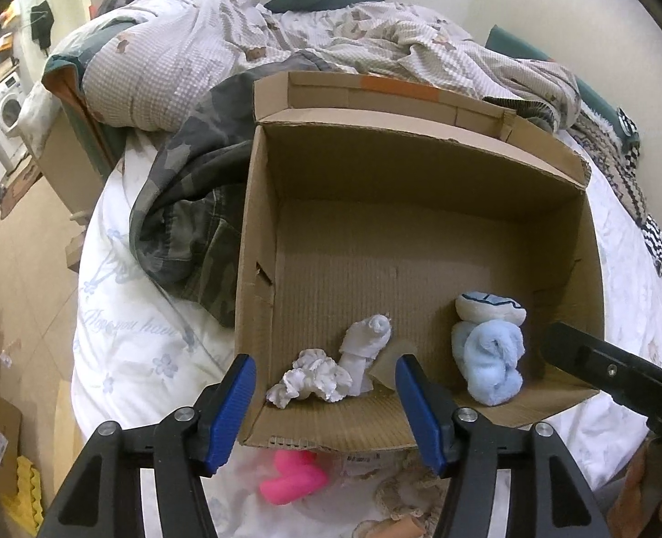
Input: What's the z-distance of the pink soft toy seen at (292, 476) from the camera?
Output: 14.9cm
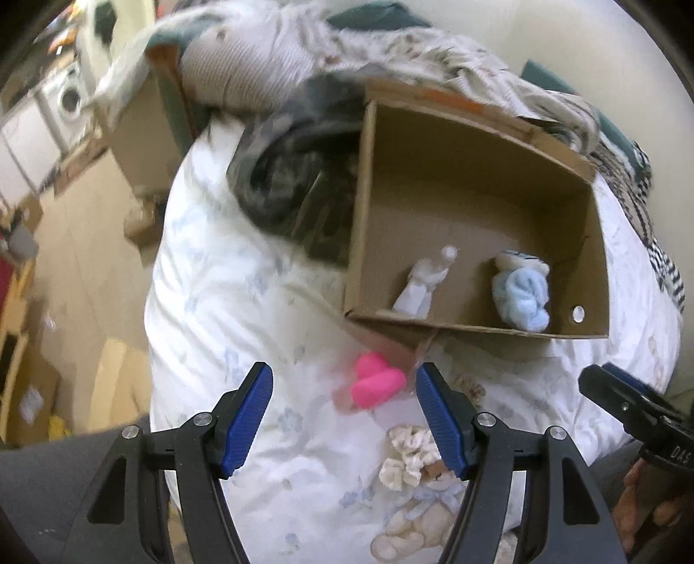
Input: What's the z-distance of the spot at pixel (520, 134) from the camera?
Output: 31.3cm
